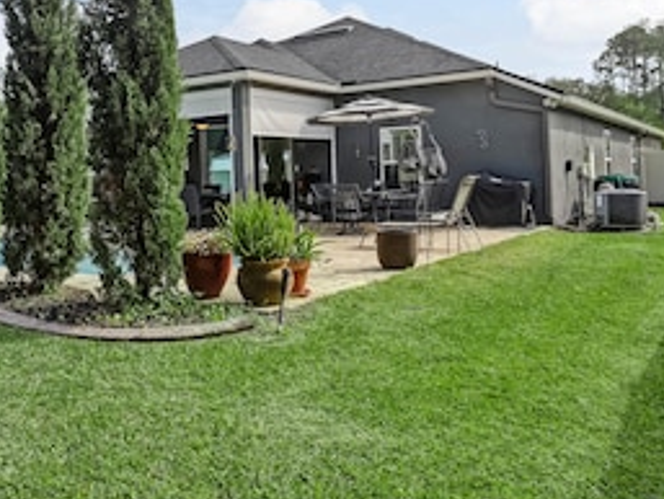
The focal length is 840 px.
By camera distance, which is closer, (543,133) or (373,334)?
(373,334)

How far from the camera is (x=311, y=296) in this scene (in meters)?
8.82

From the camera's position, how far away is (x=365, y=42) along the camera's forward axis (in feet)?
70.1

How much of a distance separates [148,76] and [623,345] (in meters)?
4.61

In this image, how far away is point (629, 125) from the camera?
86.3 feet

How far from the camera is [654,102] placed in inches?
2340

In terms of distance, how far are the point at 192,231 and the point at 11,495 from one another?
1308 centimetres

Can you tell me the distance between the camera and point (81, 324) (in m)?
7.22

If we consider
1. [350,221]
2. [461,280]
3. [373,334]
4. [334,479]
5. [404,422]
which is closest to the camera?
[334,479]

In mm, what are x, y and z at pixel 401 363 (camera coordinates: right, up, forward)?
(450, -776, 6139)

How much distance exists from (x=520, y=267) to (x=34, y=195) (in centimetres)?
630

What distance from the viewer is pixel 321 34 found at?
22.7m

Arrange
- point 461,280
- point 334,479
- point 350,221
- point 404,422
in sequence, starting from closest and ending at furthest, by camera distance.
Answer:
1. point 334,479
2. point 404,422
3. point 461,280
4. point 350,221

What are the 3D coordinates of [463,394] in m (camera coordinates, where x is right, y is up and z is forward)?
(0.76, -0.85, 5.39)

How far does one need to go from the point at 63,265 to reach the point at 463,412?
5120mm

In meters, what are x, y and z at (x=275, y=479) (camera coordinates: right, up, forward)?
(-0.28, -1.03, 3.92)

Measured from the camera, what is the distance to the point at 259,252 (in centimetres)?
806

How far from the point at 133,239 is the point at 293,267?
1664 millimetres

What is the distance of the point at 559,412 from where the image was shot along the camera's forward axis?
511 centimetres

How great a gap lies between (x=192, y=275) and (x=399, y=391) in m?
3.55

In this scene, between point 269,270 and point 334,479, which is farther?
point 269,270

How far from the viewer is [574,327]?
7.60 metres

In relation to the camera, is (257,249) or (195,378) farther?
(257,249)
